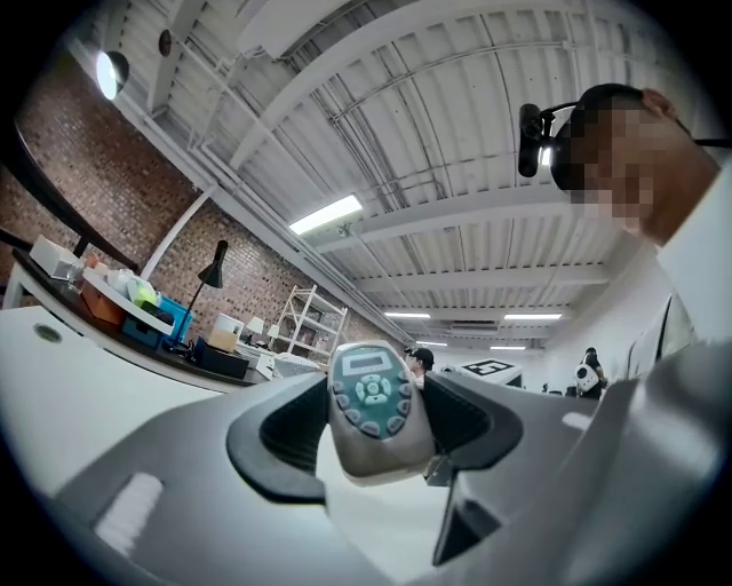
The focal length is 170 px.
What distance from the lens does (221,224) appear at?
2.117 m

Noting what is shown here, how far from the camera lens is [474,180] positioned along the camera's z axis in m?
1.650

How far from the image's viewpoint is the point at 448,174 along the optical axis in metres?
1.697

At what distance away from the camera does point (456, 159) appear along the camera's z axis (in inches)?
59.44

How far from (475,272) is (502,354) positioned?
3082 mm

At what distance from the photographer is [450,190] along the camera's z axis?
186.4 centimetres

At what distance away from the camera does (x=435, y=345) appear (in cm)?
509.0

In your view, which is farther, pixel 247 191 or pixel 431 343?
pixel 431 343

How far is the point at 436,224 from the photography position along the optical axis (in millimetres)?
2029

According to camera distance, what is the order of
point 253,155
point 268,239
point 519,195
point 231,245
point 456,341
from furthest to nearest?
point 456,341
point 268,239
point 231,245
point 253,155
point 519,195

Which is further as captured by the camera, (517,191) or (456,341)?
(456,341)

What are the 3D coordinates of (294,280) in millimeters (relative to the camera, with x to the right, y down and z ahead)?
(-1501, -163, 3291)

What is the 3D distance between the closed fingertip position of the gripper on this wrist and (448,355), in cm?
562.5

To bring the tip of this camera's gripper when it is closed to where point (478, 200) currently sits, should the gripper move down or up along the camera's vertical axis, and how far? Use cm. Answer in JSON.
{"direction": "up", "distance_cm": 107.9}

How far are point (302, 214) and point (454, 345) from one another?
5.218m

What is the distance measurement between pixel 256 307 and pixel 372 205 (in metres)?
2.499

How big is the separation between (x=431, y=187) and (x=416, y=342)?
466.0cm

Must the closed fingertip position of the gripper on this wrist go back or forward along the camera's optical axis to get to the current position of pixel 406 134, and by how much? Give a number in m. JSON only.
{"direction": "forward", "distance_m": 1.314}

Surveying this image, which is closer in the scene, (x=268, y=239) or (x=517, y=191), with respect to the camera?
(x=517, y=191)

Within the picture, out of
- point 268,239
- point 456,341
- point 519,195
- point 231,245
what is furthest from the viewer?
point 456,341

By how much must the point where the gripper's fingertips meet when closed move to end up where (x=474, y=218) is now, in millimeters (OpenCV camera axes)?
(1224, -892, 1658)

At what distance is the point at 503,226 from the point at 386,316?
12.142ft

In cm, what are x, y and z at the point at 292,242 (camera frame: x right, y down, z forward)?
(-140.7, -85.9, 293.3)

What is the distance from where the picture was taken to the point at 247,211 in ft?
8.008

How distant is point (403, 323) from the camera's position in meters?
5.294

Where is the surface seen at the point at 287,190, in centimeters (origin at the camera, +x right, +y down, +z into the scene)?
(-127.5, -154.0, 233.0)

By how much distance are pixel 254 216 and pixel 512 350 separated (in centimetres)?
702.5
